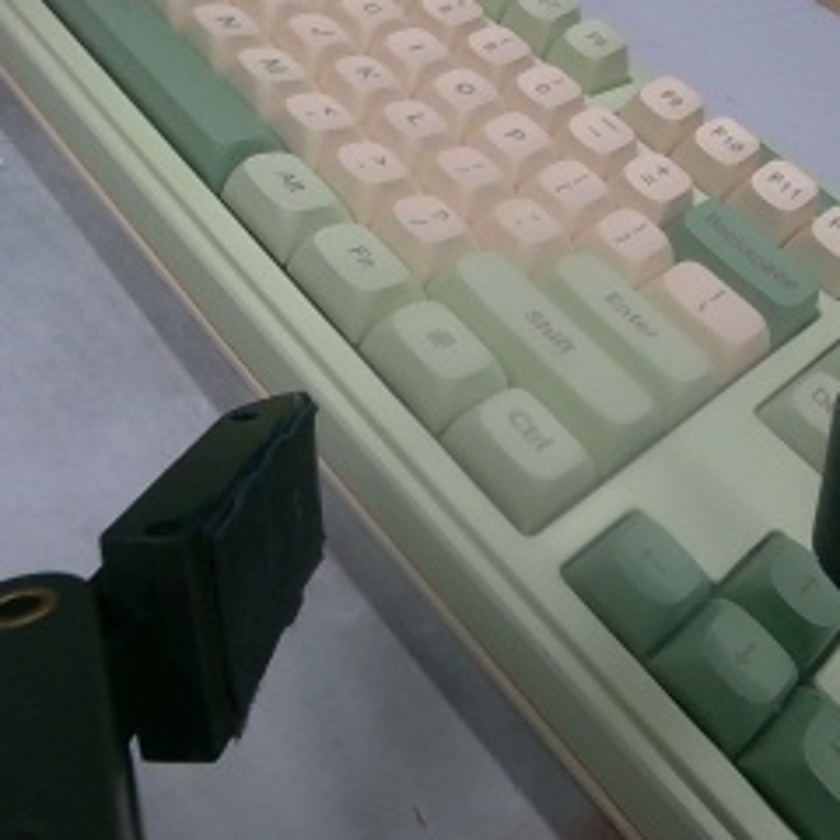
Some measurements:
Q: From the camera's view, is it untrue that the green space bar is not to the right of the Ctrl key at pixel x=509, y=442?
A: no
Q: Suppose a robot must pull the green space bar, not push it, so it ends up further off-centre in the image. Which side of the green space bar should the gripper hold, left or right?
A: left
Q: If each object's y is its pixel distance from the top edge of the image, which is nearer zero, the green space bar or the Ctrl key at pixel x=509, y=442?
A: the green space bar
